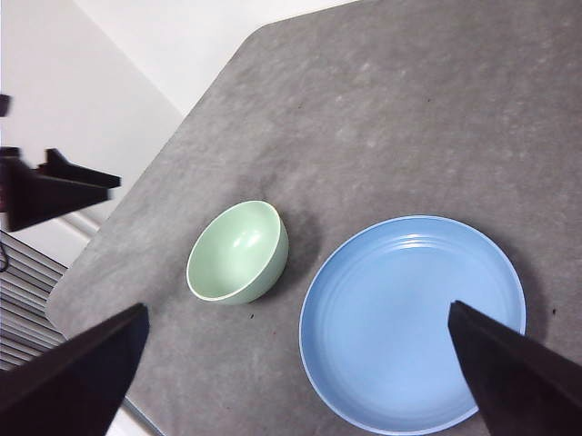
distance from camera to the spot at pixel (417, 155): 48.6 cm
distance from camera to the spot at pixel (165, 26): 110.2 cm
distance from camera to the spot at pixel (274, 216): 48.7 cm
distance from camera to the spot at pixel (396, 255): 41.4 cm
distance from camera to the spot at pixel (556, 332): 31.1 cm
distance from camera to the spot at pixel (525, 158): 40.9 cm
